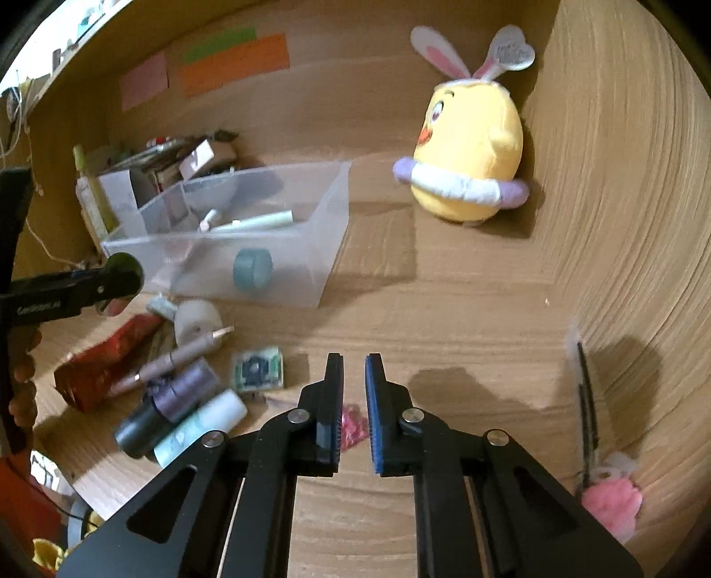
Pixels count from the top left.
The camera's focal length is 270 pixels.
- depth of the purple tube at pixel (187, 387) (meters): 0.138
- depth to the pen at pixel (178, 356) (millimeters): 162
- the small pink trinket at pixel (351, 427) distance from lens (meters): 0.145
